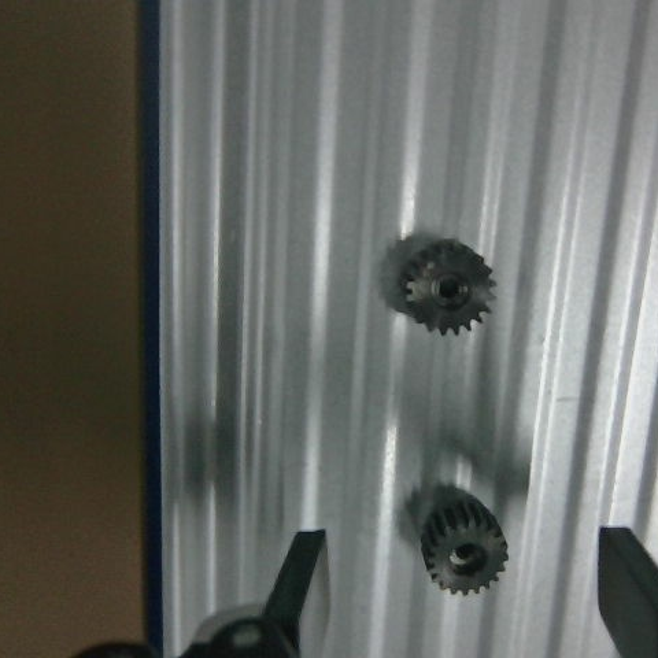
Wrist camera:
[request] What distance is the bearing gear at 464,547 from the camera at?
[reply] 0.169 m
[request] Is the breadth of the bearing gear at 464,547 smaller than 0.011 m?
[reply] No
